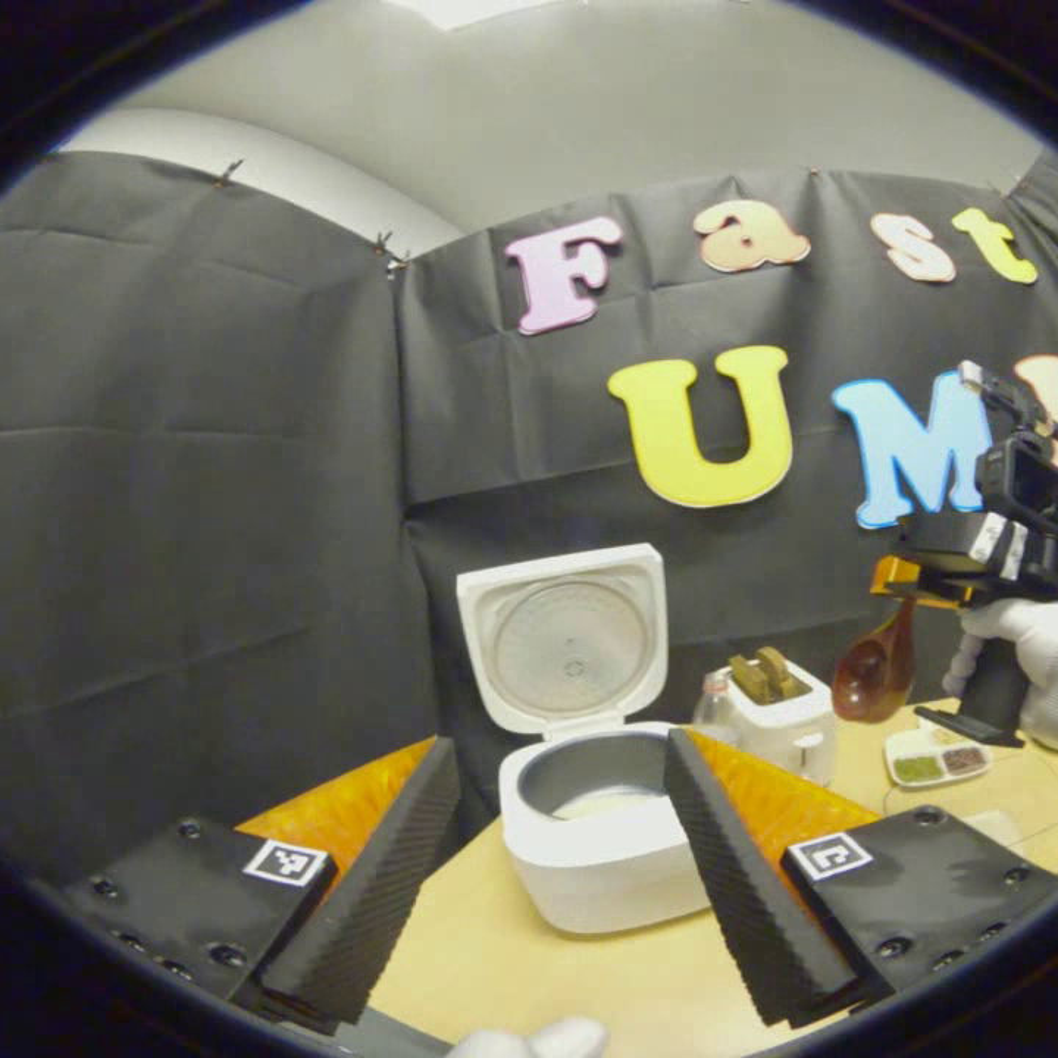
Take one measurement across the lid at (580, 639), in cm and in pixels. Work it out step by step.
True size ~ 26.2 cm
Opposite edges: (469, 656), (665, 627)
Size in pixels = sqrt((665 - 469)**2 + (656 - 627)**2) = 198 px
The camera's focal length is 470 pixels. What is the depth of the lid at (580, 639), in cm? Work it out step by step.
Depth = focal length * true size / size in pixels = 470 * 26.2 / 198 = 62.2 cm
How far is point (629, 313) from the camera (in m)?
0.922
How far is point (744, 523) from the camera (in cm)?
85.2
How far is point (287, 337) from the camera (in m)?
0.850
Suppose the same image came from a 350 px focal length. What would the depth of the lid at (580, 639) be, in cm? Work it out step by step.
Depth = focal length * true size / size in pixels = 350 * 26.2 / 198 = 46.3 cm
